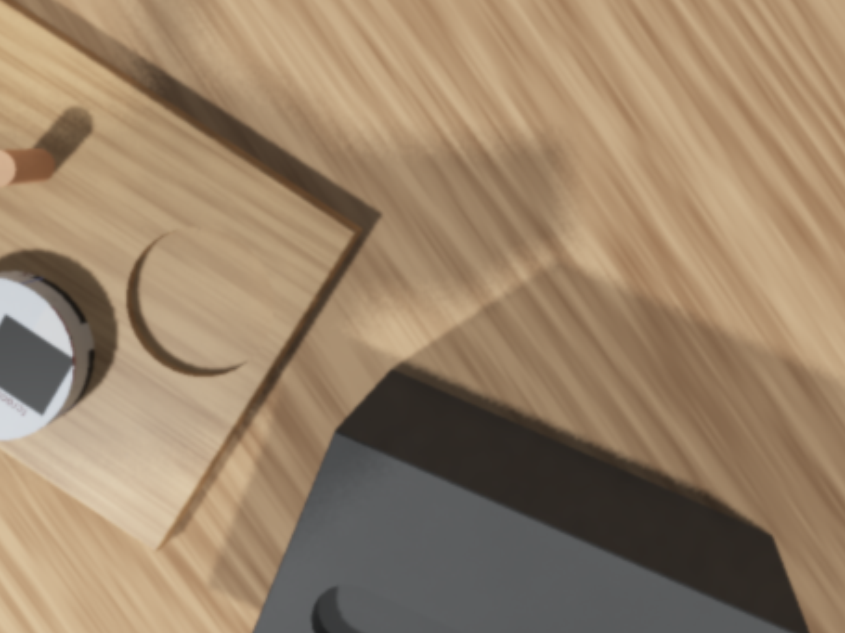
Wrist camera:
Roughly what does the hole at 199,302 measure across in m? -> 0.046 m.
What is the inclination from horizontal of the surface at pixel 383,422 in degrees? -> 90 degrees.
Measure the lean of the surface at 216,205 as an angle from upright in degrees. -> 90 degrees.
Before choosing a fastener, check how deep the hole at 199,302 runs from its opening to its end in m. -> 0.004 m.
